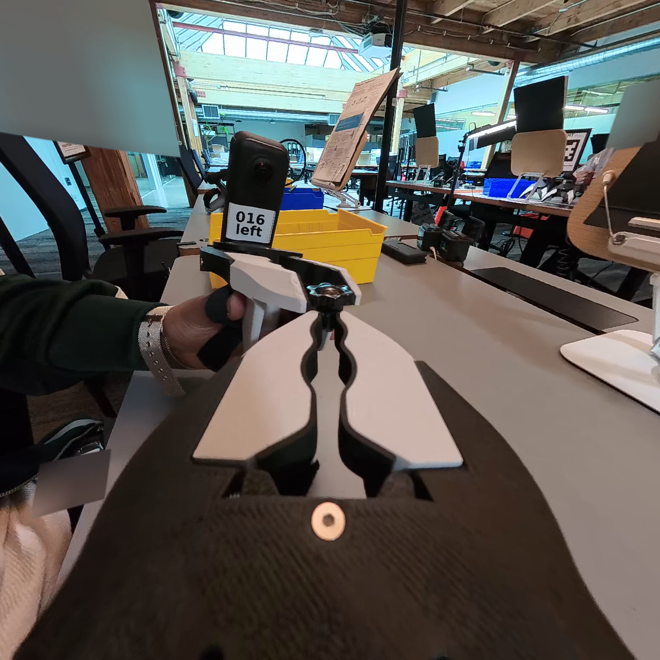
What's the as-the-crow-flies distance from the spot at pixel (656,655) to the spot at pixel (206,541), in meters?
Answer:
0.230 m
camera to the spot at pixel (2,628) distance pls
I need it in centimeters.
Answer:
16.7 cm or so.
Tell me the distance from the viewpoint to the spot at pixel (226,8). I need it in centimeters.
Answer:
I'd say 423.7 cm.
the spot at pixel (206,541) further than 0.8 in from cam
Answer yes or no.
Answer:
Yes
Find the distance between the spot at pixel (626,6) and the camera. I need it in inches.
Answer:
168.1 in.
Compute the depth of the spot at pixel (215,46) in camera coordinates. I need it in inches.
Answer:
193.7 in.
